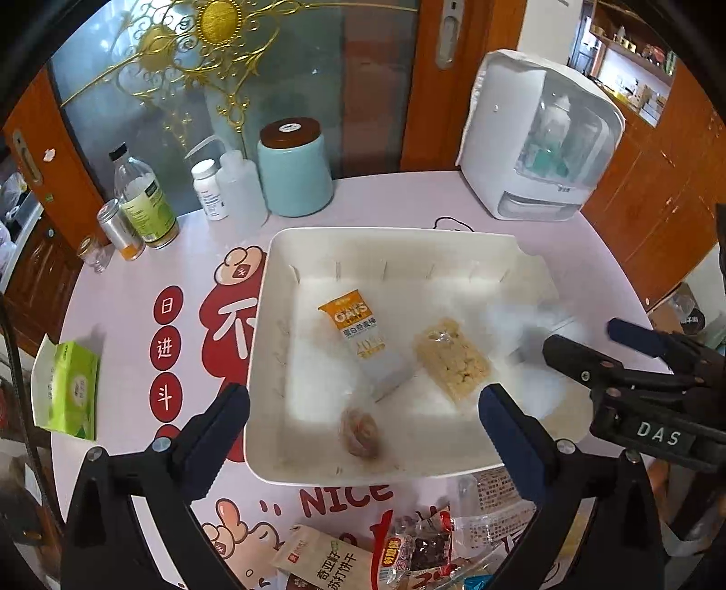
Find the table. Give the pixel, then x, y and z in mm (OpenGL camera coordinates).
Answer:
(453, 200), at (163, 189, -447)

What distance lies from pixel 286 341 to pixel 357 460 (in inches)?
5.72

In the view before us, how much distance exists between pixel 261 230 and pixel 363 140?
0.255 meters

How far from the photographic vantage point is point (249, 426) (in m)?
0.183

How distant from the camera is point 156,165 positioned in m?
0.345

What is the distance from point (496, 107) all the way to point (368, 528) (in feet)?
1.798

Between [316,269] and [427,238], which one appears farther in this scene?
[316,269]

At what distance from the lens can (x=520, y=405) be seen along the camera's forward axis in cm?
27.4

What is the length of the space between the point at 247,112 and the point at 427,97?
0.301m

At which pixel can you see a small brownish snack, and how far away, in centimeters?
(361, 432), 25.9 centimeters

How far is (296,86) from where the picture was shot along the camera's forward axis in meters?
0.325

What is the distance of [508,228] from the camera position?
1.383ft

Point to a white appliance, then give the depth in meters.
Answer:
(536, 135), 0.280 meters

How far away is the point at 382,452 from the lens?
249 mm

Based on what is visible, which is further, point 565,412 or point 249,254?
point 249,254

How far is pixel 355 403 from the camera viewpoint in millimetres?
274

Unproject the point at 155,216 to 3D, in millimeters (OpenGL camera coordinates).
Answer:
(-315, 140, -326)

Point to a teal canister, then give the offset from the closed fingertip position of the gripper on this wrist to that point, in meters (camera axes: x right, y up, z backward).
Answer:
(295, 168), offset (-0.087, 0.220, -0.201)

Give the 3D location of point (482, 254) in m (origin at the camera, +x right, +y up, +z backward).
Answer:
(0.149, 0.065, -0.316)

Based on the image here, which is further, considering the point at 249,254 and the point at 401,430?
the point at 249,254

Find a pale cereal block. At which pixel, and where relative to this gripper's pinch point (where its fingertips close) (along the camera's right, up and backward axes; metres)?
(453,358), offset (0.096, -0.018, -0.144)

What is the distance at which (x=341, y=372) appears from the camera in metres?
0.291
